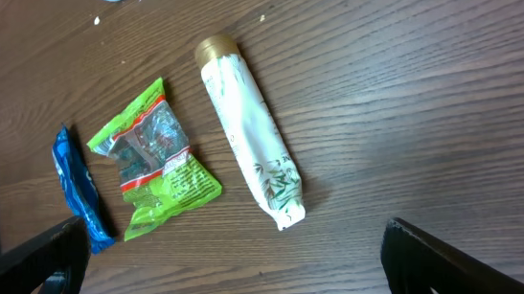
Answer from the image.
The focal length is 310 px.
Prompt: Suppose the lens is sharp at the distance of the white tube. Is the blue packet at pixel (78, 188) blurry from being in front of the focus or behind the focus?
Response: behind the focus

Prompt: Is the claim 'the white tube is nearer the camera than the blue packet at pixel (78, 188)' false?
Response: no

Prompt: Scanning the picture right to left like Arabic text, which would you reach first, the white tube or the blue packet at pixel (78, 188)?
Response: the white tube

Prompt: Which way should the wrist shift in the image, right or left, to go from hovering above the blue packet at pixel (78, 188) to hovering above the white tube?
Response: right

